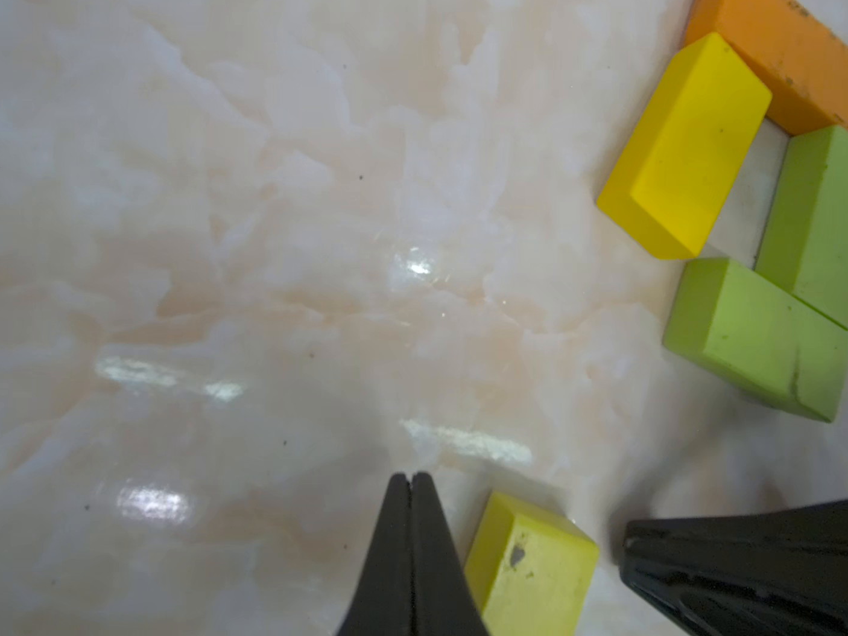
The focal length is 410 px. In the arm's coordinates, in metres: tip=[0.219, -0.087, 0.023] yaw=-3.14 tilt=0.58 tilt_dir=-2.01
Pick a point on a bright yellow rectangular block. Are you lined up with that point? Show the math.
Bright yellow rectangular block: at (673, 175)
Spot straight below the gripper: (399, 472)
Offset right in the picture ≈ 0.078 m
Offset up in the picture ≈ 0.077 m
Picture right, in the arm's axes = (cos(yaw), sin(yaw)) = (cos(-3.14), sin(-3.14)) = (-1.000, -0.002)
Picture up, in the arm's axes = (-sin(yaw), cos(yaw)) = (0.002, -1.000)
Move = offset right * picture right + offset up * picture up = 0.078 * (-1.000, -0.002) + 0.077 * (0.002, -1.000) = (-0.078, -0.077) m
Target = tip + move = (0.219, -0.087) + (-0.078, -0.077) = (0.141, -0.164) m
Length of the move = sqrt((-0.078)^2 + (-0.077)^2) = 0.110 m
Lined up (within 0.02 m)? 0.110 >= 0.02, so no
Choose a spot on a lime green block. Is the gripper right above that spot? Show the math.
Lime green block: at (834, 178)
Spot straight below the gripper: (399, 472)
Offset right in the picture ≈ 0.146 m
Offset up in the picture ≈ 0.081 m
Picture right, in the arm's axes = (cos(yaw), sin(yaw)) = (cos(-3.14), sin(-3.14)) = (-1.000, -0.002)
Picture up, in the arm's axes = (-sin(yaw), cos(yaw)) = (0.002, -1.000)
Move = offset right * picture right + offset up * picture up = 0.146 * (-1.000, -0.002) + 0.081 * (0.002, -1.000) = (-0.146, -0.081) m
Target = tip + move = (0.219, -0.087) + (-0.146, -0.081) = (0.073, -0.168) m
Length of the move = sqrt((-0.146)^2 + (-0.081)^2) = 0.167 m
Lined up (within 0.02 m)? 0.167 >= 0.02, so no
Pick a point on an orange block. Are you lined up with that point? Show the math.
Orange block: at (825, 87)
Spot straight below the gripper: (399, 472)
Offset right in the picture ≈ 0.145 m
Offset up in the picture ≈ 0.110 m
Picture right, in the arm's axes = (cos(yaw), sin(yaw)) = (cos(-3.14), sin(-3.14)) = (-1.000, -0.002)
Picture up, in the arm's axes = (-sin(yaw), cos(yaw)) = (0.002, -1.000)
Move = offset right * picture right + offset up * picture up = 0.145 * (-1.000, -0.002) + 0.110 * (0.002, -1.000) = (-0.145, -0.110) m
Target = tip + move = (0.219, -0.087) + (-0.145, -0.110) = (0.074, -0.197) m
Length of the move = sqrt((-0.145)^2 + (-0.110)^2) = 0.182 m
Lined up (within 0.02 m)? 0.182 >= 0.02, so no
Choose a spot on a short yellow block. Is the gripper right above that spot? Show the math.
Short yellow block: at (532, 557)
Spot straight below the gripper: (399, 472)
Offset right in the picture ≈ 0.030 m
Offset up in the picture ≈ -0.017 m
Picture right, in the arm's axes = (cos(yaw), sin(yaw)) = (cos(-3.14), sin(-3.14)) = (-1.000, -0.002)
Picture up, in the arm's axes = (-sin(yaw), cos(yaw)) = (0.002, -1.000)
Move = offset right * picture right + offset up * picture up = 0.030 * (-1.000, -0.002) + (-0.017) * (0.002, -1.000) = (-0.030, 0.017) m
Target = tip + move = (0.219, -0.087) + (-0.030, 0.017) = (0.189, -0.070) m
Length of the move = sqrt((-0.030)^2 + 0.017^2) = 0.034 m
Lined up (within 0.02 m)? 0.034 >= 0.02, so no
